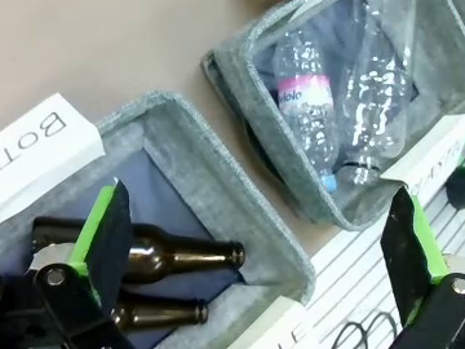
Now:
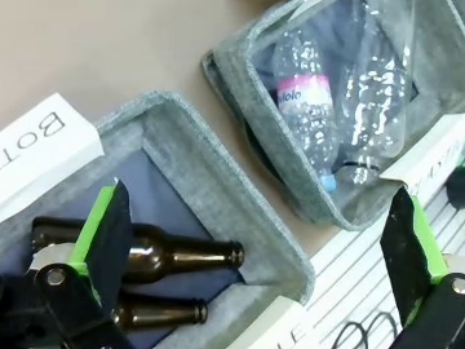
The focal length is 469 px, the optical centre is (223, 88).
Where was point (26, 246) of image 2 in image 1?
[27, 246]
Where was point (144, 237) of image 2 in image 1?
[144, 237]
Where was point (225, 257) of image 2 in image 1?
[226, 257]
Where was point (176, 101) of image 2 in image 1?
[177, 101]
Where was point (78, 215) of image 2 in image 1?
[78, 215]
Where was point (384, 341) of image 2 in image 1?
[384, 341]
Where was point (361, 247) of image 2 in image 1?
[361, 247]
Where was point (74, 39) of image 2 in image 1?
[74, 39]
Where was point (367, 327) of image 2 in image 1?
[367, 327]
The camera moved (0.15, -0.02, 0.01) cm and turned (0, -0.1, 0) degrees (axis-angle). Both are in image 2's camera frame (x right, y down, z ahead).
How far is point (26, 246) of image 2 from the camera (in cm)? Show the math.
Match in image 1: (27, 246)
Lens distortion: too large to triangulate
Depth ≈ 38.4 cm
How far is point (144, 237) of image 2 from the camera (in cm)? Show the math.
Match in image 1: (144, 237)
Lens distortion: too large to triangulate
Depth ≈ 38.0 cm
